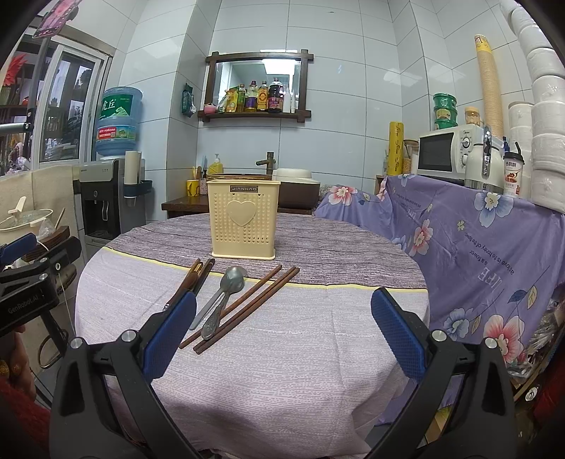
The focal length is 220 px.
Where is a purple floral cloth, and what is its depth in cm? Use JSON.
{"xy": [448, 227], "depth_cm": 62.3}
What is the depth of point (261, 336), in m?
0.23
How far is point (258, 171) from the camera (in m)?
1.46
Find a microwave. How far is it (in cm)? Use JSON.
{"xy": [442, 152], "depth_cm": 78.8}
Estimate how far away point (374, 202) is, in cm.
103.1
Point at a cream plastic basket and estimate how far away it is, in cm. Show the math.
Location: (242, 206)
Opposite edges: (210, 217), (275, 220)
Apparent size = √((275 − 210)² + (220 − 217)²) = 65 px
Actual size ≈ 13.2 cm
Depth = focal length × actual size ÷ apparent size = 220 × 13.2 ÷ 65 = 44.7 cm
